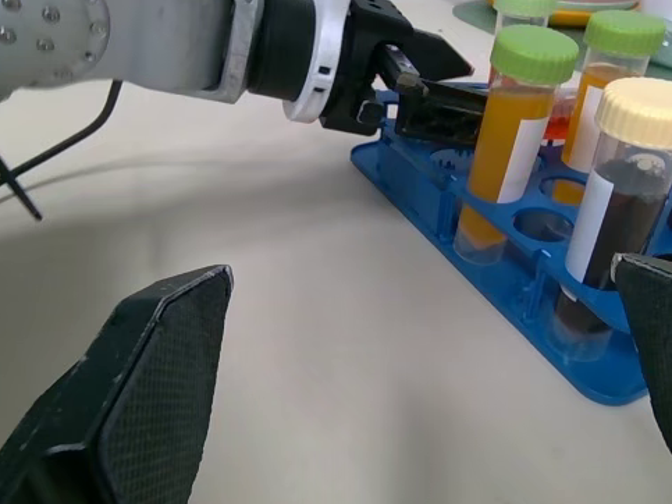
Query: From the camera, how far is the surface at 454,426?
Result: ~0.205 m
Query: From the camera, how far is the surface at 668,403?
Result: ~0.080 m
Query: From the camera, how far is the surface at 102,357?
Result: ~0.067 m
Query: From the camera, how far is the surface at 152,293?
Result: ~0.081 m
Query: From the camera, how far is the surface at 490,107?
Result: ~0.243 m
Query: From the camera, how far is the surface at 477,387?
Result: ~0.222 m
